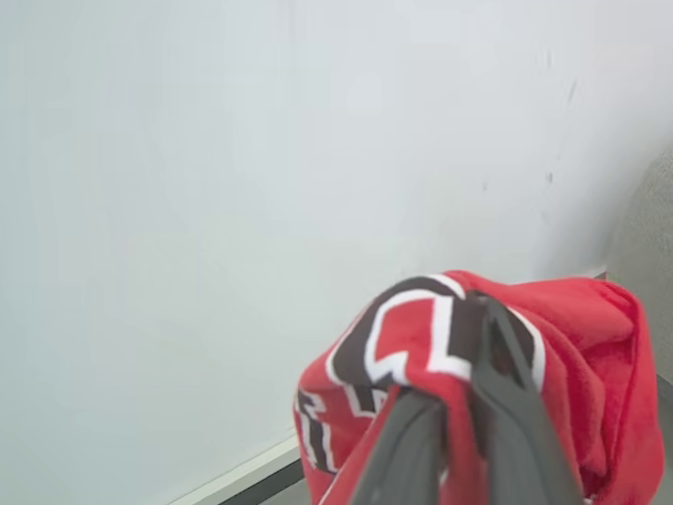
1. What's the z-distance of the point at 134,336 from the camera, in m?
Close to 0.435 meters.
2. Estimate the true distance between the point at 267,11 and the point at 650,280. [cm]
It comes to 38.6 centimeters.
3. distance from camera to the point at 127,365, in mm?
444 millimeters.
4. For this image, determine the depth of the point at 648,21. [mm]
It's 479 millimeters away.
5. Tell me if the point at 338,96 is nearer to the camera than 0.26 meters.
No.
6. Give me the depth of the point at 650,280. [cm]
Approximately 40.5 centimeters.
